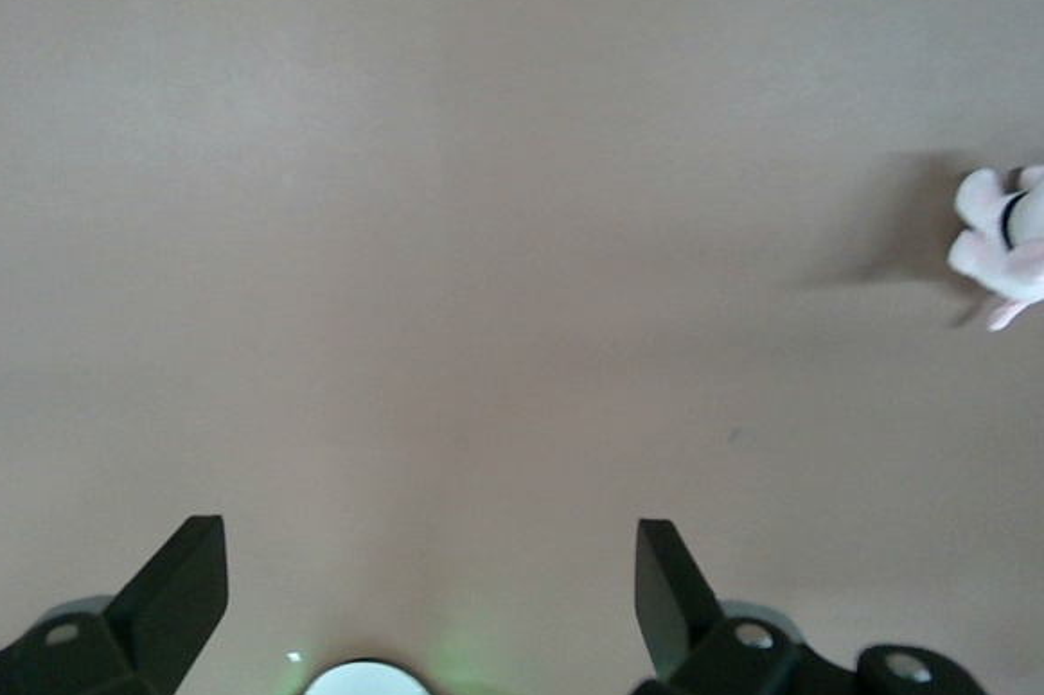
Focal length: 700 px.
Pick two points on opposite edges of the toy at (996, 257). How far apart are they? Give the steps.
Physical size ≈ 14.1 cm
Endpoints: (996, 175), (996, 329)
Apparent size = 329 - 175 = 154 px
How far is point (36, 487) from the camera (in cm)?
70.7
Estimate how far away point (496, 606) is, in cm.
72.3
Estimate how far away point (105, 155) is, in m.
0.64
